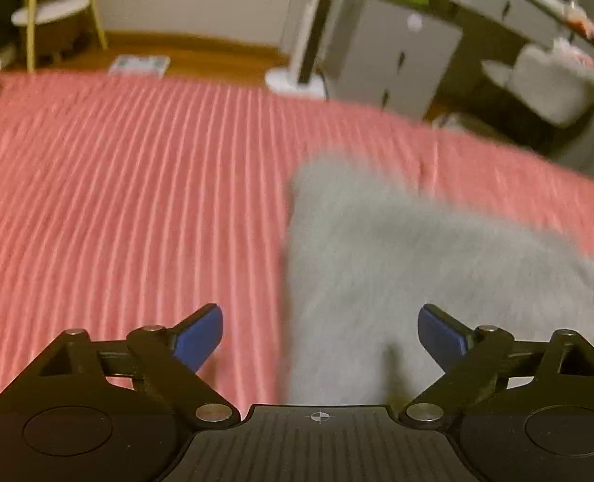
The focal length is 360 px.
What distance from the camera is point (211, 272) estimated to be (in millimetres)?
256

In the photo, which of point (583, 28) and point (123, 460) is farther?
point (583, 28)

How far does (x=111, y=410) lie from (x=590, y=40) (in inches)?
89.45

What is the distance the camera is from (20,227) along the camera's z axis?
9.33 inches

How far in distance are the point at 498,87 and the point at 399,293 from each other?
1.82m

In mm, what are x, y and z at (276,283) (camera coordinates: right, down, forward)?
(-15, 32, 262)

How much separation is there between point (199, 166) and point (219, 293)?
0.14m

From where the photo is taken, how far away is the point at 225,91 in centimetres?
42.0

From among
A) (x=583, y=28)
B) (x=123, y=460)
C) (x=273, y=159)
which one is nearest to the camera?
(x=123, y=460)

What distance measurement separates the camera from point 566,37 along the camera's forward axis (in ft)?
3.71

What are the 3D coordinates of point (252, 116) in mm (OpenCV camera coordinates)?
(-53, -144, 393)

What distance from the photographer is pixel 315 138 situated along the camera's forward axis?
0.39 meters

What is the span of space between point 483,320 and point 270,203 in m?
0.20

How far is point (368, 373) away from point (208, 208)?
0.623 feet

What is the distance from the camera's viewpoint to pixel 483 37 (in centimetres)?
129.6

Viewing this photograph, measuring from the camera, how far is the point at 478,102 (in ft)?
5.20

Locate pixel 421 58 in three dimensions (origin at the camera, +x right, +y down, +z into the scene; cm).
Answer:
(53.6, -79.2, 133.2)

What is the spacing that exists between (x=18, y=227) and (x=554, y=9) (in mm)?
1969

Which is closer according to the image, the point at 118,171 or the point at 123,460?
the point at 123,460

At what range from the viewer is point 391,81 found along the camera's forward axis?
1420 millimetres

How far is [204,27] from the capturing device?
1670 millimetres

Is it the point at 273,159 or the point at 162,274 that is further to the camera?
the point at 273,159

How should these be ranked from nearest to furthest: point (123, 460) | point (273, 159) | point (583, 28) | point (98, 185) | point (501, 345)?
point (123, 460) < point (501, 345) < point (98, 185) < point (273, 159) < point (583, 28)
